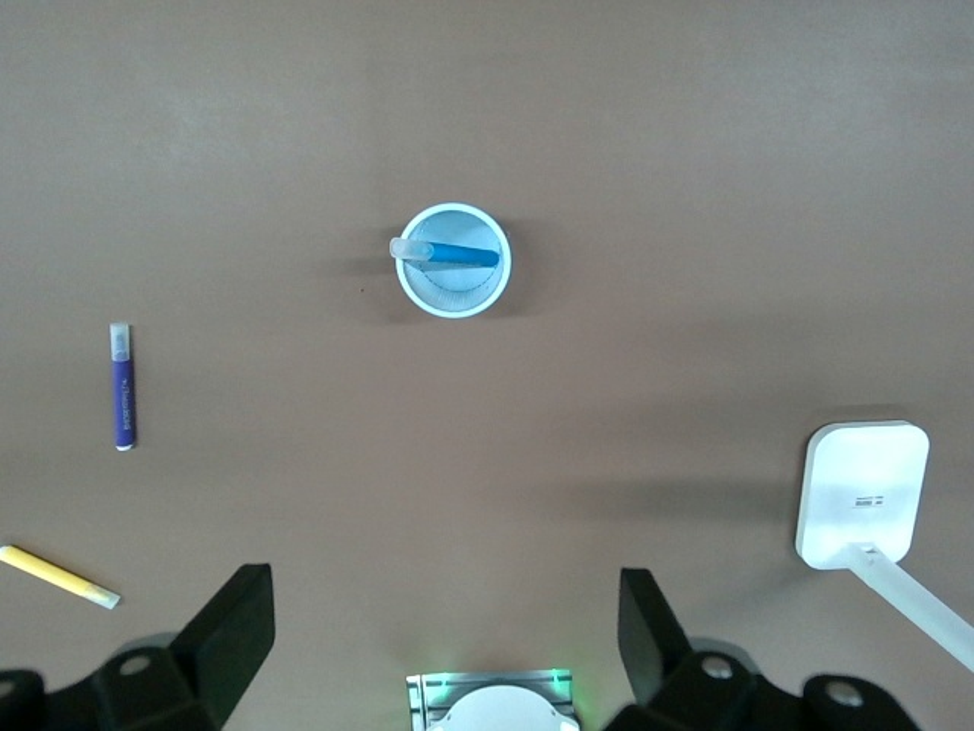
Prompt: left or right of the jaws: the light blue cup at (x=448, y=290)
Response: Left.

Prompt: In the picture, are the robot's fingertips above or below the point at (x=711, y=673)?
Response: Above.

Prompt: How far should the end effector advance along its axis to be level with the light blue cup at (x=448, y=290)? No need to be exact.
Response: 41 centimeters.

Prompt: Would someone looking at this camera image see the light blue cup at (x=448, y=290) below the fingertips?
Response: No.

